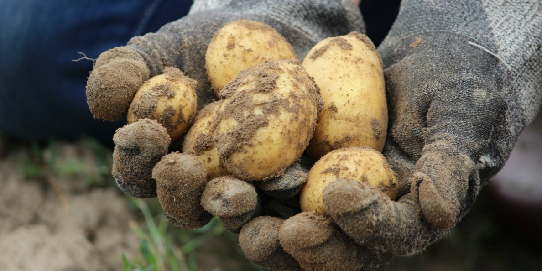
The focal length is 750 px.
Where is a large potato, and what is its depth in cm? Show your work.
Location: (347, 94)
Edge pixels: (345, 36), (351, 146)
Span in pixels = √((351 - 345)² + (146 - 36)²) = 110 px
True span ≈ 6.8 cm
Depth = focal length · true span / span in pixels = 750 · 6.8 / 110 = 46.4 cm
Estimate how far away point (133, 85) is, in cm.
43.5
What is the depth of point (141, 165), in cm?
40.9
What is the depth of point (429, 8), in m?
0.513
